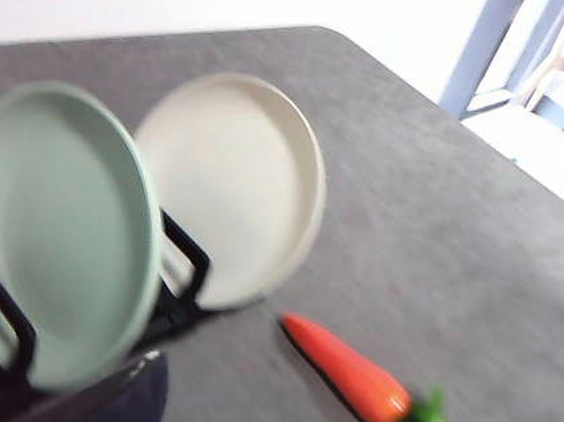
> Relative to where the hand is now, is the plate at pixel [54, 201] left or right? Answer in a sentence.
That's left.
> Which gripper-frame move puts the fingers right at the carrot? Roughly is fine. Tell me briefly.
Estimate: 1 cm right, 22 cm down and 30 cm forward.
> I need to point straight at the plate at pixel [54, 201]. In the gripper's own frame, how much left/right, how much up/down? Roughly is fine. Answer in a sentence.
The sideways and vertical offset from the gripper's axis to the plate at pixel [54, 201] is 23 cm left and 5 cm down.
